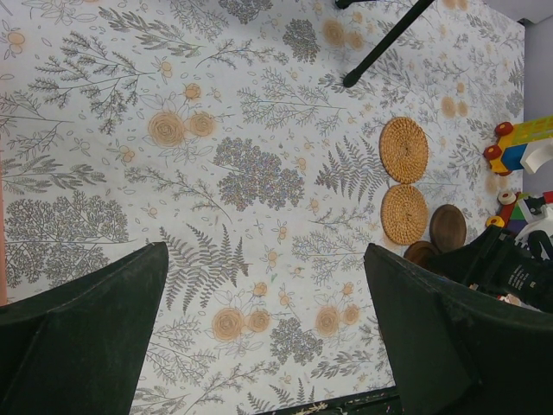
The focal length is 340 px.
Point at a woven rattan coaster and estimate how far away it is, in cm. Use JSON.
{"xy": [403, 146], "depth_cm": 54.0}
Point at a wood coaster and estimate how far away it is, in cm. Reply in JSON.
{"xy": [448, 225], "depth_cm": 58.1}
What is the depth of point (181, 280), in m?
0.38
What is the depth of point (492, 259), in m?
0.46
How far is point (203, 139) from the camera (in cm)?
39.8
